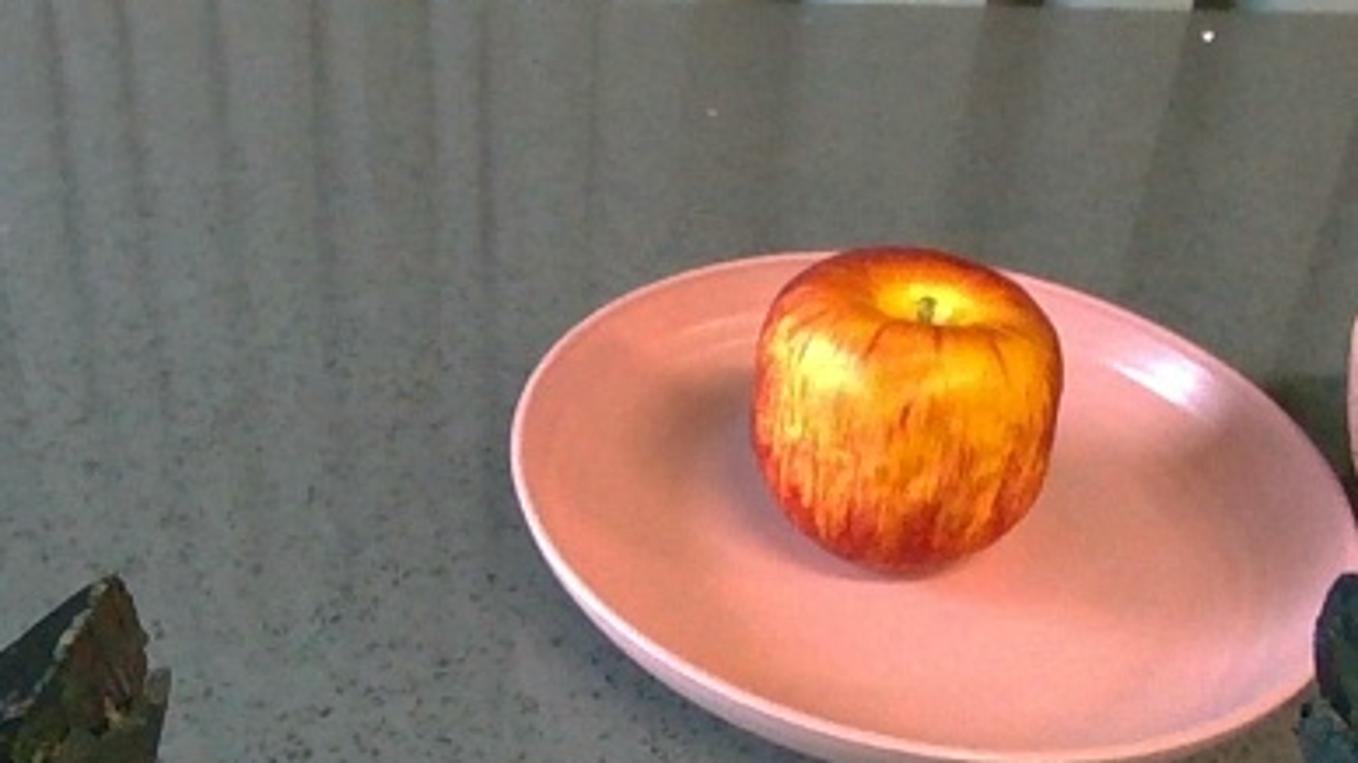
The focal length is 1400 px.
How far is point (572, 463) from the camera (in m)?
0.343
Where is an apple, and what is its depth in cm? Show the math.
Position in the image: (908, 407)
Opposite edges: (908, 250), (908, 572)
Apparent size = 572 - 250 = 322 px
Actual size ~ 7.4 cm
Depth = focal length * actual size / apparent size = 1400 * 7.4 / 322 = 32.2 cm
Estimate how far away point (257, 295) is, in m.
0.448
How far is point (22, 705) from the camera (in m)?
0.081
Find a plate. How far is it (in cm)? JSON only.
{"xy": [652, 530], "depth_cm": 33.6}
